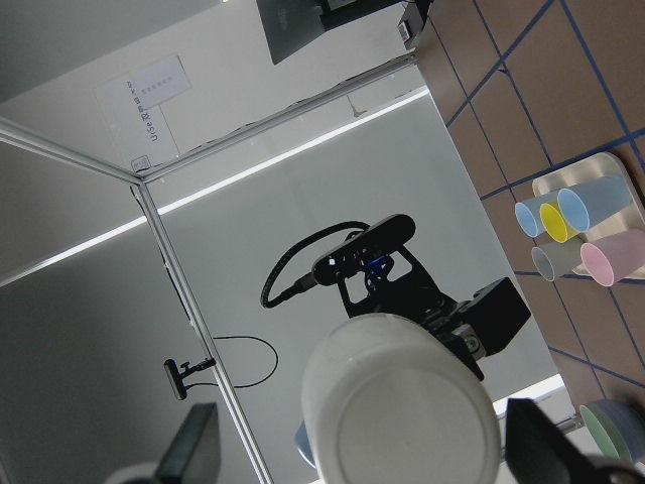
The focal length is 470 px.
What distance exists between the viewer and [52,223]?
2.51m

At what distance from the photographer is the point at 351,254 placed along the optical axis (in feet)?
1.22

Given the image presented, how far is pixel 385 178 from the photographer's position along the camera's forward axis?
8.383ft

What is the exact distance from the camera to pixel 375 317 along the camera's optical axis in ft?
0.89

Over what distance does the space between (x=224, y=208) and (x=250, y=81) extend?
2.348 feet

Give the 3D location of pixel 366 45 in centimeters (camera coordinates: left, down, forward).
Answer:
(-23.0, -107.9, 257.9)

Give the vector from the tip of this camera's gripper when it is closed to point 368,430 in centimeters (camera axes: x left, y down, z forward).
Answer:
(-0.6, 2.0, 3.4)

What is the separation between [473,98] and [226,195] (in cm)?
169.8

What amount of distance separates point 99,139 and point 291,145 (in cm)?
106.6

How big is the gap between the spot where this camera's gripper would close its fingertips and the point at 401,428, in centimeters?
4.3

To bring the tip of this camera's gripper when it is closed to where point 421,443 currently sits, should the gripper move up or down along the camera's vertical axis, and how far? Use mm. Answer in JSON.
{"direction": "down", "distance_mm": 25}

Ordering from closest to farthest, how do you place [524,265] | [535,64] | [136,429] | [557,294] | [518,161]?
[535,64], [518,161], [557,294], [524,265], [136,429]

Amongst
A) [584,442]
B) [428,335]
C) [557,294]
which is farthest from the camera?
[584,442]

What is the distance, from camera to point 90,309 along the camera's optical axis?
249.2 centimetres

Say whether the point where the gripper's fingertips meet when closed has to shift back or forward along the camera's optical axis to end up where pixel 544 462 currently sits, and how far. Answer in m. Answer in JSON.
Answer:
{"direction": "back", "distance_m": 0.040}

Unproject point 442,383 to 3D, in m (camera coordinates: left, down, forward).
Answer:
(-0.049, 0.058, 0.193)

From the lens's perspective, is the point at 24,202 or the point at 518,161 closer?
the point at 518,161

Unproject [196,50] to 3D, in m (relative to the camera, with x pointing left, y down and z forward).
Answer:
(0.712, -1.058, 2.594)

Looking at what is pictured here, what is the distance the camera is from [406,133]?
8.392ft

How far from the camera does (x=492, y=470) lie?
0.19 m

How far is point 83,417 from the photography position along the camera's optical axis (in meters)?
2.48

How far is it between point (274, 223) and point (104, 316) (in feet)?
3.37

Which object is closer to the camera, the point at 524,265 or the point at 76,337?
the point at 524,265

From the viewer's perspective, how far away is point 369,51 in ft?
8.46

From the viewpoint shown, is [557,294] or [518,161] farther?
[557,294]

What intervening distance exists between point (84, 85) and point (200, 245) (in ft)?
3.63

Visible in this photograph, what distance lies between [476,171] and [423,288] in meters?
1.06
